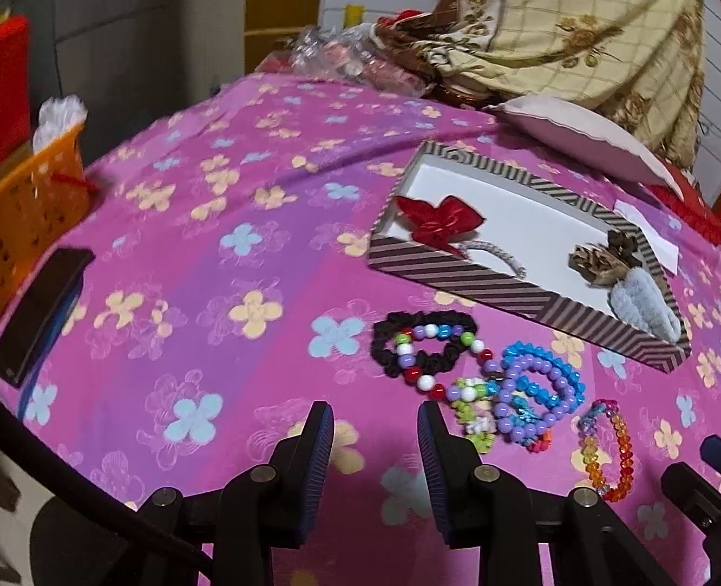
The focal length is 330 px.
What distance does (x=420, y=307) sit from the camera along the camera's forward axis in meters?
0.25

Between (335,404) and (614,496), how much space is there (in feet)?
0.69

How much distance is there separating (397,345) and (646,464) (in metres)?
0.23

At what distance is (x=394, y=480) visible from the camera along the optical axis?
0.16 metres

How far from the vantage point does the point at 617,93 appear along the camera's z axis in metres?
0.67

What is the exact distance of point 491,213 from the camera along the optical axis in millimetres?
353

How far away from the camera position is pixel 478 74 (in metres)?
0.73

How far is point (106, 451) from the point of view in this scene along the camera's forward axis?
151 mm

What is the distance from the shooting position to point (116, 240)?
280 millimetres

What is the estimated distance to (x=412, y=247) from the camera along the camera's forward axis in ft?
0.80

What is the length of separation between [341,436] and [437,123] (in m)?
0.59

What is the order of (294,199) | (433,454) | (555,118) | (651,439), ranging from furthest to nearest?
(555,118) → (294,199) → (651,439) → (433,454)

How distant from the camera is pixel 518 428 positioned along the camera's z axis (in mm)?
172

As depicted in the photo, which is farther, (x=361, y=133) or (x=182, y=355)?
(x=361, y=133)

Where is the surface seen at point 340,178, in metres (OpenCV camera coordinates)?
(-0.024, -0.135, 0.375)

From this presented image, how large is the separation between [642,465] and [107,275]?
0.49m

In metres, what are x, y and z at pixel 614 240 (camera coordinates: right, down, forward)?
(0.301, -0.072, 0.311)

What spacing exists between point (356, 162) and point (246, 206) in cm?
15.5

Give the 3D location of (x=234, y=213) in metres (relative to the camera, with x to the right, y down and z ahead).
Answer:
(-0.127, -0.082, 0.314)

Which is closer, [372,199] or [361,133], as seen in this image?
[372,199]

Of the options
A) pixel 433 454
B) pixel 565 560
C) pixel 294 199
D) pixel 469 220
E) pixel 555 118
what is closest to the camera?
pixel 565 560

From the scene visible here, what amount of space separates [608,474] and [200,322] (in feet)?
1.05

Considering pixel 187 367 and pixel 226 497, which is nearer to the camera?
pixel 226 497
